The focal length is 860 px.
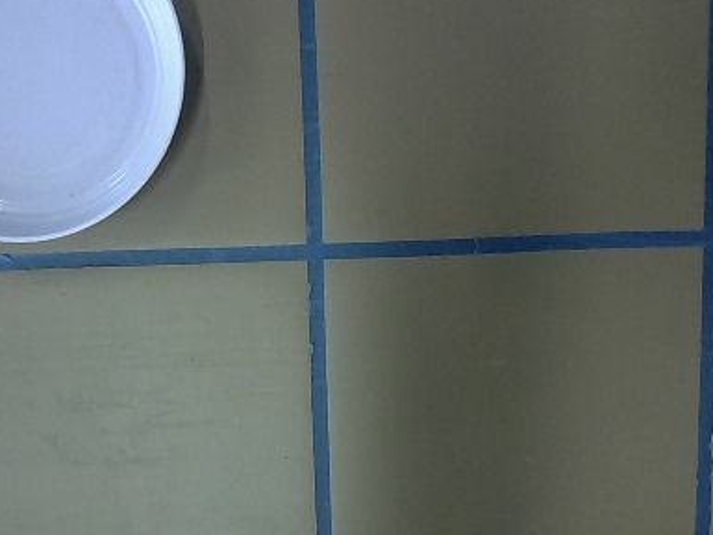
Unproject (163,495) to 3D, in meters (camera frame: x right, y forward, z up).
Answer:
(-0.123, 0.535, -0.145)

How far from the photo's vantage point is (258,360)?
0.530m

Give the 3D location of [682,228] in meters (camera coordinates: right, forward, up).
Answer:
(0.197, 0.528, 0.023)

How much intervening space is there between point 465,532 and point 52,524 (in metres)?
0.265

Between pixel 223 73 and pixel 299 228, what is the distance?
0.103 metres

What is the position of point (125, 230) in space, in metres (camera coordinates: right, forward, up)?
(-0.142, 0.524, 0.023)

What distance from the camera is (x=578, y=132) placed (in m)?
0.524

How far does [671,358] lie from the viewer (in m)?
0.533

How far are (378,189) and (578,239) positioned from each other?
12.5 centimetres

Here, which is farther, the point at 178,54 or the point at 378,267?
the point at 378,267

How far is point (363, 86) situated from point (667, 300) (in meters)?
0.227

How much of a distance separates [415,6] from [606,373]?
0.251 m

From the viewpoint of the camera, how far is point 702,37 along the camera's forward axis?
0.521 m

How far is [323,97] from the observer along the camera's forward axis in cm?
52.1

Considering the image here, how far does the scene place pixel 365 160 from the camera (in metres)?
0.524

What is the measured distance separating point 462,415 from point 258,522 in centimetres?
14.7

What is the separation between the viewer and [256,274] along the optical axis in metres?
0.527

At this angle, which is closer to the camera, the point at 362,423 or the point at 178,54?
the point at 178,54

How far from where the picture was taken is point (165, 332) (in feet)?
1.734

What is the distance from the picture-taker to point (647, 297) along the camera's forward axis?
0.530m
